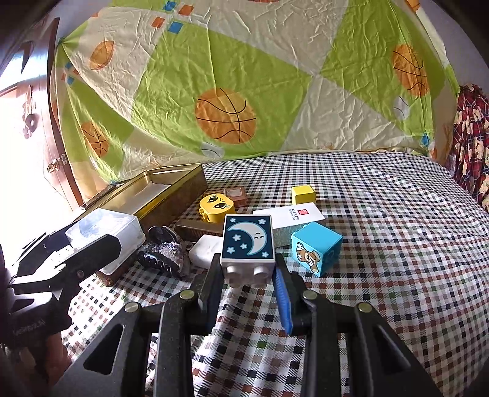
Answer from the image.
**Question:** Is the list [the small yellow cube at <303, 194>, the yellow face block at <214, 205>] already sorted by image x from largest to smallest, with x growing rightward?
**Answer:** yes

**Question:** Of the moon-print toy block at <248, 250> and the small yellow cube at <303, 194>, is the small yellow cube at <303, 194> the one that isn't nearer the camera?
**Answer:** yes

**Question:** Is the list [the small yellow cube at <303, 194>, the yellow face block at <214, 205>] already sorted by image x from smallest to largest, with x growing rightward?
**Answer:** no

